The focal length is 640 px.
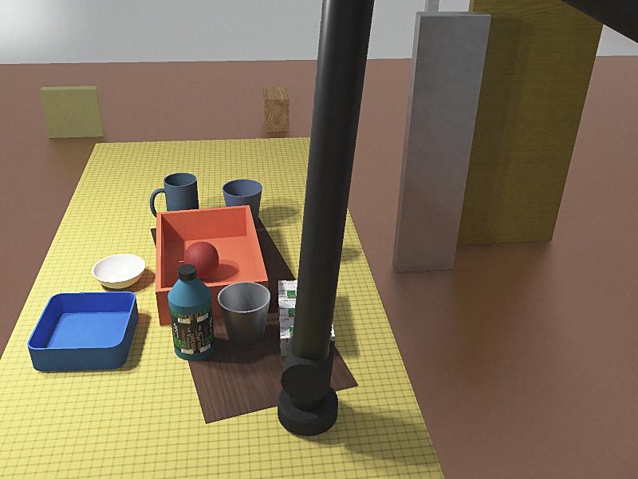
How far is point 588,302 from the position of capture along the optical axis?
8.399 feet

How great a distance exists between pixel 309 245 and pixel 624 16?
1.384 feet

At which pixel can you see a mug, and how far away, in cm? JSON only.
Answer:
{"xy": [178, 194], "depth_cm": 141.0}

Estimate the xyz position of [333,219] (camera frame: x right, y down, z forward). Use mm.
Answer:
(18, -24, 783)

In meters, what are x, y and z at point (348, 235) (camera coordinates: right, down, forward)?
(0.068, -0.010, 1.466)

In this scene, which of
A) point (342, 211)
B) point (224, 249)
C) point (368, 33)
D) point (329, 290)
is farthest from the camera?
point (224, 249)

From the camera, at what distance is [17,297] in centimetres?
251.1

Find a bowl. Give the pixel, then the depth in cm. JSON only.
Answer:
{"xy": [119, 271], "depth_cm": 130.7}

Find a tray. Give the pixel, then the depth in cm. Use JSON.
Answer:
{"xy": [84, 330], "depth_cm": 114.9}

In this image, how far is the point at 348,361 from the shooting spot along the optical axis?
1097mm

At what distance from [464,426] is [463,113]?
1.123 m

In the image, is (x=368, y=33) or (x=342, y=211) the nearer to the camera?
(x=368, y=33)

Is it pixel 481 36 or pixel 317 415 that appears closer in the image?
pixel 317 415

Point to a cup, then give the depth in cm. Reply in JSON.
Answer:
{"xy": [243, 190], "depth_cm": 149.7}

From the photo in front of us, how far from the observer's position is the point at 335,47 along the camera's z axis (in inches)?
26.56

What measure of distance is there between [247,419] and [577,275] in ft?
7.010

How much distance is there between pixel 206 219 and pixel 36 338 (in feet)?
1.469

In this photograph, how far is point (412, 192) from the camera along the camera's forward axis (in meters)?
2.527

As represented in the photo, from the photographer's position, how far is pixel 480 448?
1.912 metres

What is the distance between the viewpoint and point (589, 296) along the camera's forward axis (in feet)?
8.524

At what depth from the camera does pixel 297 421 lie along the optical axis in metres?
0.934
